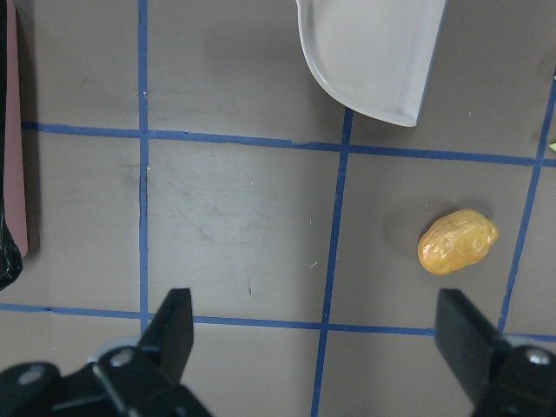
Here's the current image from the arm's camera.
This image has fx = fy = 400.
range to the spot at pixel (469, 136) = 49.4 cm
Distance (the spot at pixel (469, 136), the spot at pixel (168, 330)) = 47.8 cm
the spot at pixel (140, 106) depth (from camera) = 46.9 cm
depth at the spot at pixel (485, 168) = 50.1 cm
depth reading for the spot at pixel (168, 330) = 11.4 cm
